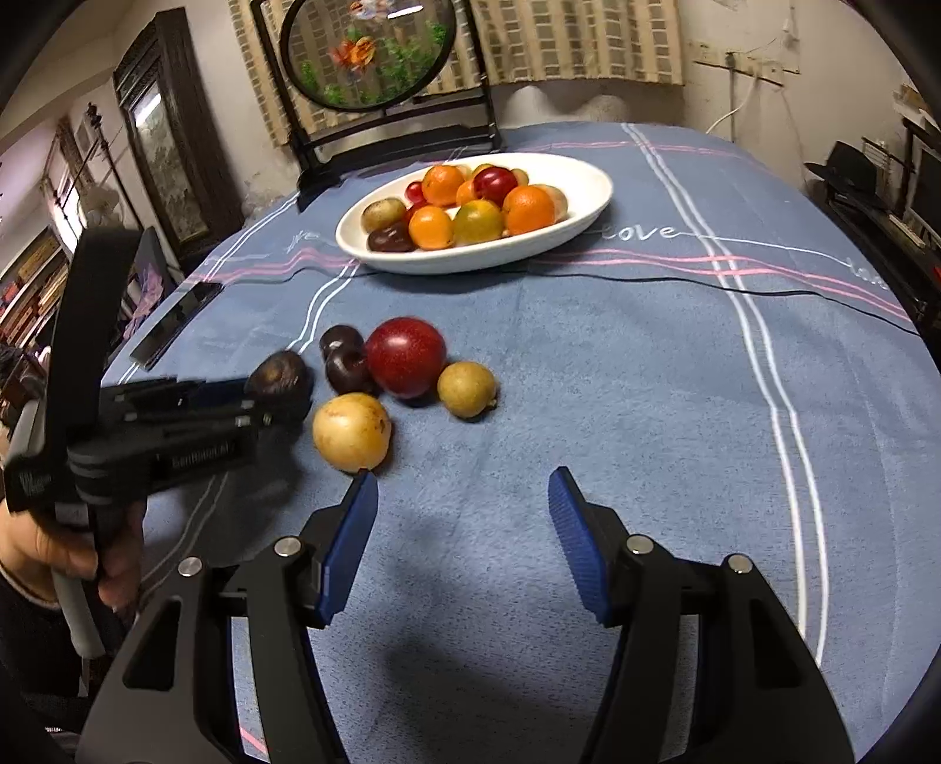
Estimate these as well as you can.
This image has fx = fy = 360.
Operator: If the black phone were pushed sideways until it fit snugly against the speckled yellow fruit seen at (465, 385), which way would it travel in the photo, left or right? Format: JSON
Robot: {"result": "right"}
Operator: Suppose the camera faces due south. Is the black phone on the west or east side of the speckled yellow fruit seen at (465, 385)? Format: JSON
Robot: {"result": "east"}
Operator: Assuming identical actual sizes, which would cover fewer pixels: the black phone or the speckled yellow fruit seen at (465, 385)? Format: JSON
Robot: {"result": "the black phone"}
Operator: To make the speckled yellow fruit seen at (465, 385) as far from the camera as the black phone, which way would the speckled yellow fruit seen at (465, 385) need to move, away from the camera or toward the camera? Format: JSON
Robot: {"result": "away from the camera"}
